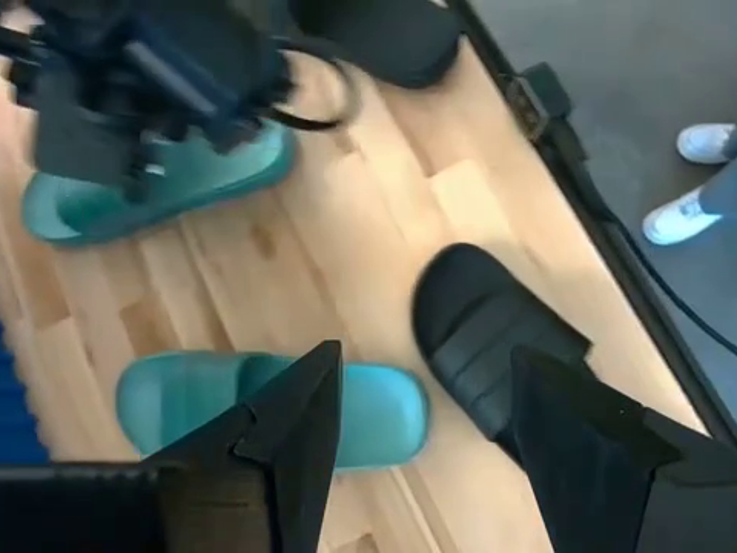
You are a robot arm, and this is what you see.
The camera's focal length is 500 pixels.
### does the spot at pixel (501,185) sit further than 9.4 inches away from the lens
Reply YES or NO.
YES

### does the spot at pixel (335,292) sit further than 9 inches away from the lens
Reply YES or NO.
YES

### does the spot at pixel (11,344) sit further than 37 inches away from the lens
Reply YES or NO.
NO

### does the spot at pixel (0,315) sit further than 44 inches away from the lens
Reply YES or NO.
NO

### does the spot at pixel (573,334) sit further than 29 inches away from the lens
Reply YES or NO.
NO

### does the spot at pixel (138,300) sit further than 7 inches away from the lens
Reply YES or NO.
YES

